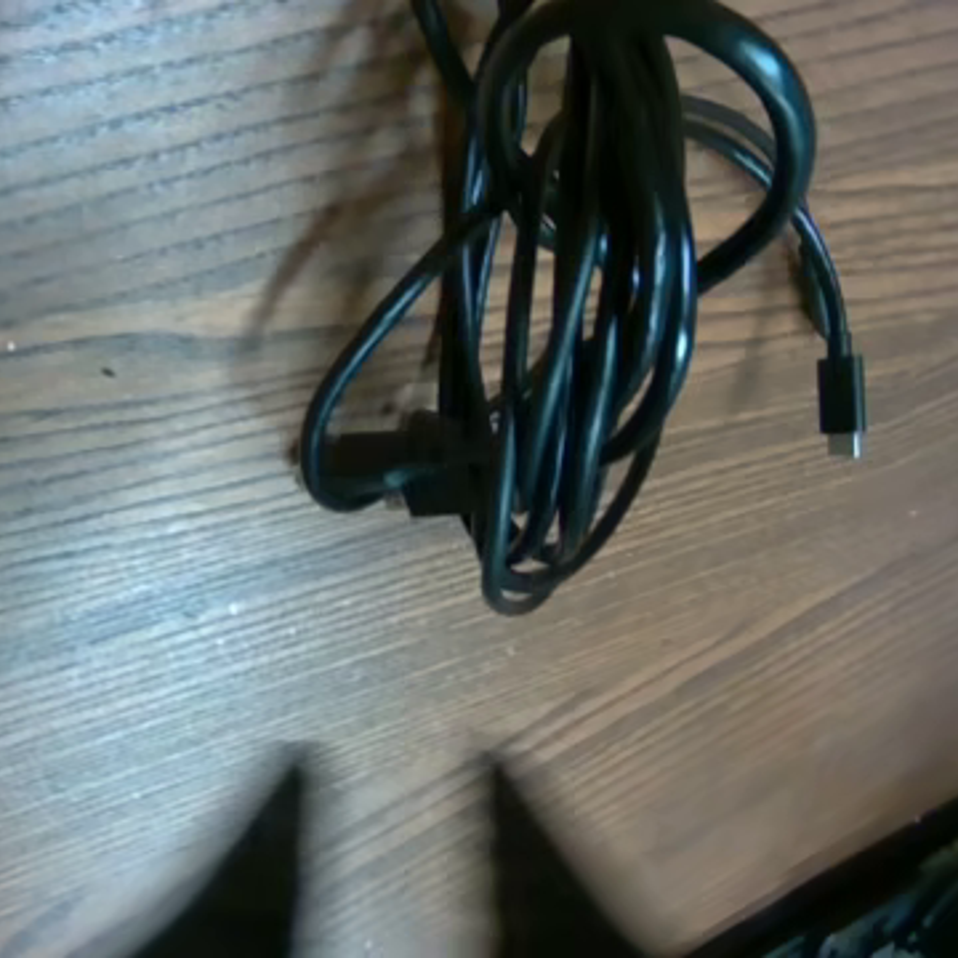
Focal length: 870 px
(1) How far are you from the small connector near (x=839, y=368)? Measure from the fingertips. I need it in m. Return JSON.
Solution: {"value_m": 0.217}
